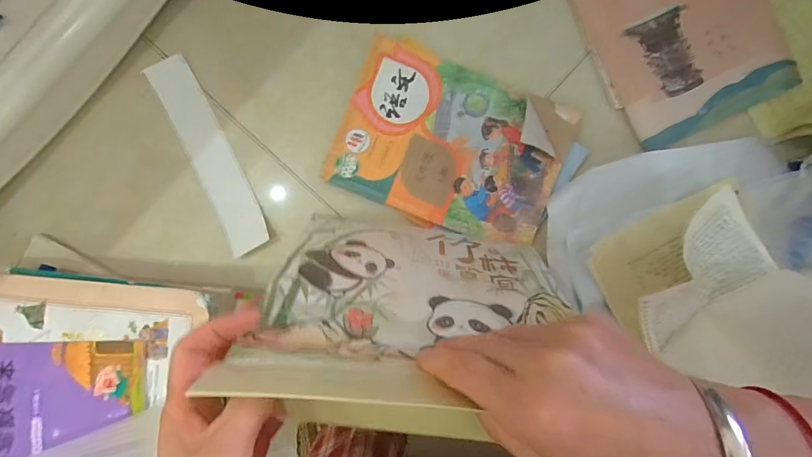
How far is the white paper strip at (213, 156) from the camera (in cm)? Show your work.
Endpoints: (162, 60), (255, 249)
Physical size ≈ 25.6 cm
Size in pixels = sqrt((255 - 162)^2 + (249 - 60)^2) = 211 px
Focal length ≈ 390 px
Distance from the camera = focal length * physical size / size in pixels = 390 * 25.6 / 211 = 47.3 cm
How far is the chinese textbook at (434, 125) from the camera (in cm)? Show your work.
Endpoints: (348, 102), (552, 187)
Physical size ≈ 26.0 cm
Size in pixels = sqrt((552 - 348)^2 + (187 - 102)^2) = 221 px
Distance from the camera = focal length * physical size / size in pixels = 390 * 26.0 / 221 = 45.9 cm
